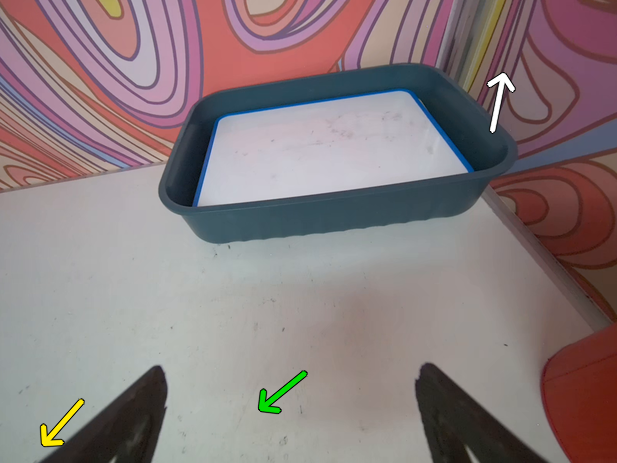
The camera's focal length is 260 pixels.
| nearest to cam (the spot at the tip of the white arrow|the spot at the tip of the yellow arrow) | The spot at the tip of the yellow arrow |
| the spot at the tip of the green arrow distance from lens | 201 millimeters |
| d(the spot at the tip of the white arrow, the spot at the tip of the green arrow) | 432 millimeters |
